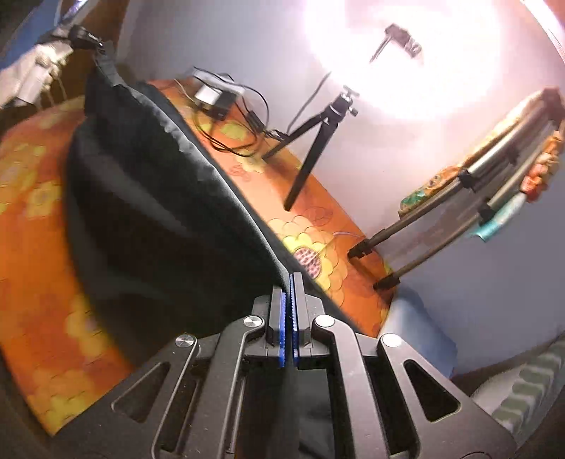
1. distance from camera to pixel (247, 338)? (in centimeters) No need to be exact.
Approximately 7 cm.
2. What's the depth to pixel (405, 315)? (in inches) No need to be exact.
Estimated at 13 in.
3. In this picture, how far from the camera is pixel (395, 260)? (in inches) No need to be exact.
Depth: 15 in.
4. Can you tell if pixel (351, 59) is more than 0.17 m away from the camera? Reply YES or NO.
YES
